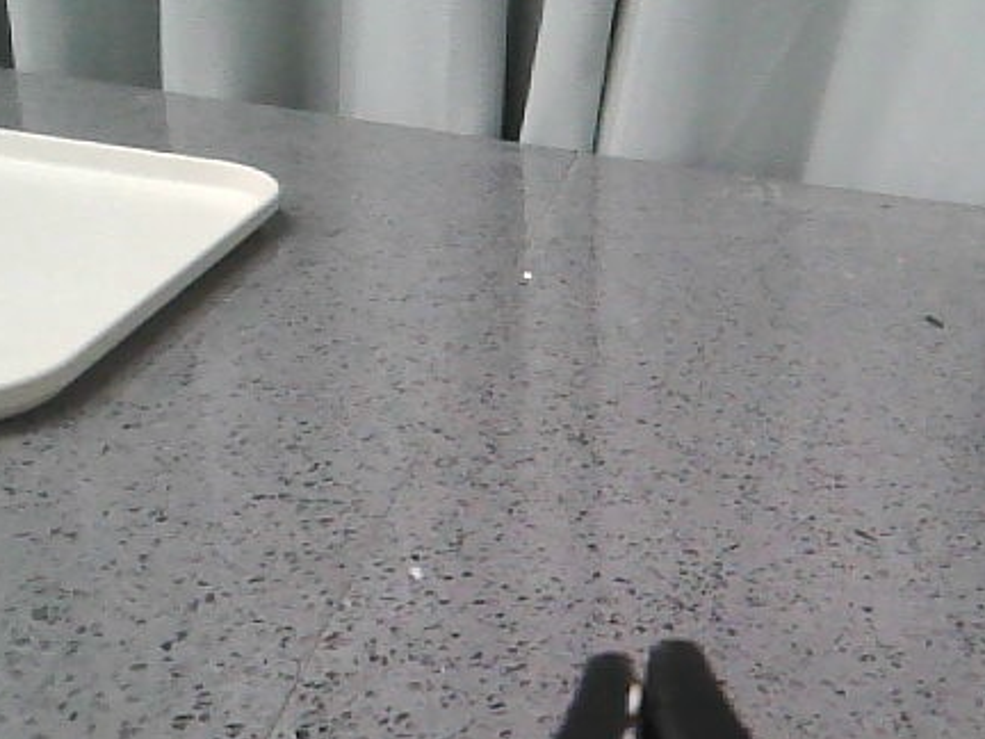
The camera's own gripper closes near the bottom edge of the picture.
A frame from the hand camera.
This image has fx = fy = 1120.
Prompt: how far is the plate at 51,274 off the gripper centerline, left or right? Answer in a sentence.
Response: Taken left-right from the claw, the plate at 51,274 is located 7.8 in left.

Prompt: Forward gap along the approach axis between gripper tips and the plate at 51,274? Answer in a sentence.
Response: In the gripper's forward direction, the gap from the tips to the plate at 51,274 measures 10.6 in.

